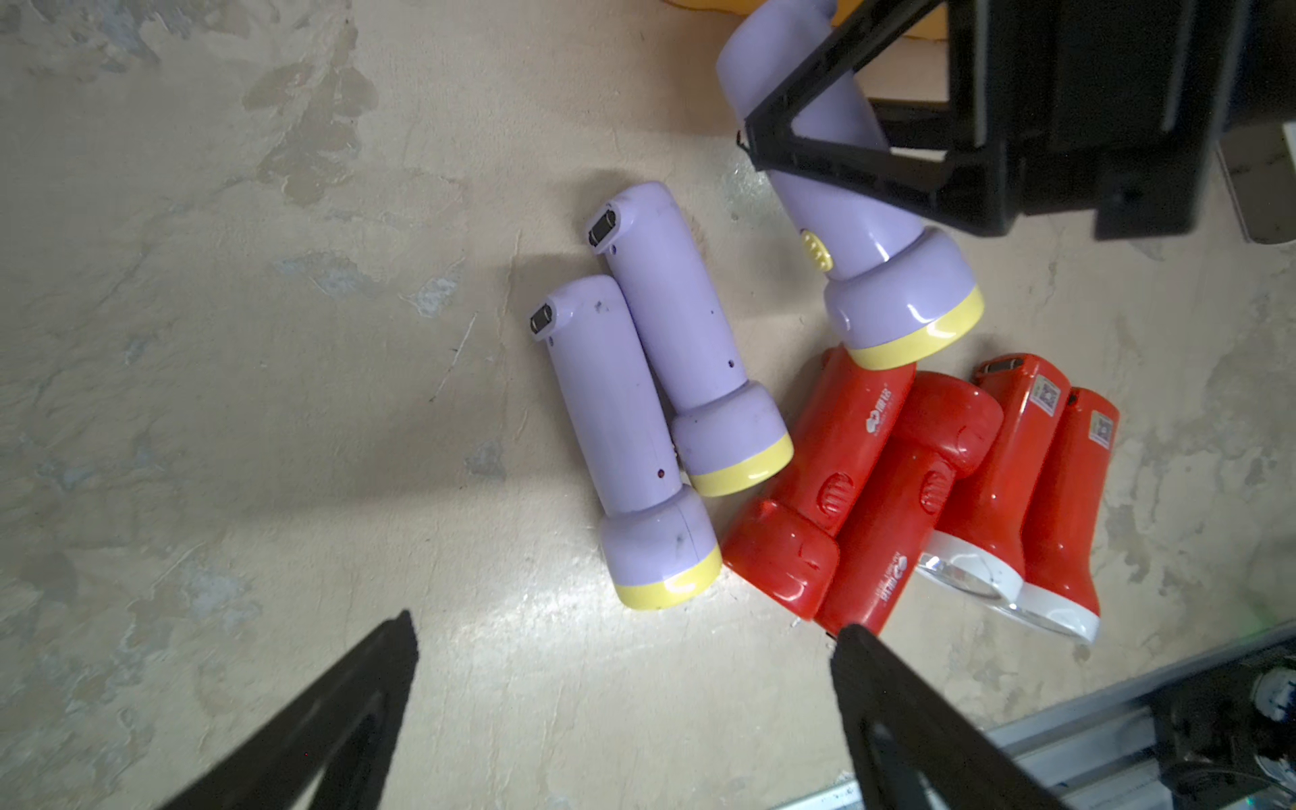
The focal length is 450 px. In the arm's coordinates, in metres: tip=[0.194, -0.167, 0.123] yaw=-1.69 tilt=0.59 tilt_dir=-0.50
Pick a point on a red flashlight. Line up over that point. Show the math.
Red flashlight: at (776, 547)
Where the gripper would land: (572, 535)
Offset right in the image ≈ 0.077 m
Offset up in the image ≈ -0.001 m
Image right, in the arm's axes = (cos(yaw), sin(yaw)) = (cos(-1.69), sin(-1.69)) = (-0.119, -0.993)
Image up, in the arm's axes = (-sin(yaw), cos(yaw)) = (0.993, -0.119)
Move = offset right × image right + offset up × image up = 0.077 × (-0.119, -0.993) + (-0.001) × (0.993, -0.119) = (-0.010, -0.076) m
Target = tip + move = (0.194, -0.167) + (-0.010, -0.076) = (0.184, -0.243) m
Distance to move = √((-0.010)² + (-0.076)²) = 0.077 m
Lined up before the move (within 0.02 m)? 0.077 ≥ 0.02, so no
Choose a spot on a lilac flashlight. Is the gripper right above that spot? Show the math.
Lilac flashlight: at (731, 431)
Where the gripper would land: (572, 535)
Offset right in the image ≈ 0.055 m
Offset up in the image ≈ 0.042 m
Image right, in the arm's axes = (cos(yaw), sin(yaw)) = (cos(-1.69), sin(-1.69)) = (-0.119, -0.993)
Image up, in the arm's axes = (-sin(yaw), cos(yaw)) = (0.993, -0.119)
Move = offset right × image right + offset up × image up = 0.055 × (-0.119, -0.993) + 0.042 × (0.993, -0.119) = (0.035, -0.060) m
Target = tip + move = (0.194, -0.167) + (0.035, -0.060) = (0.229, -0.227) m
Distance to move = √(0.035² + (-0.060)²) = 0.069 m
Lined up (within 0.02 m)? 0.069 ≥ 0.02, so no
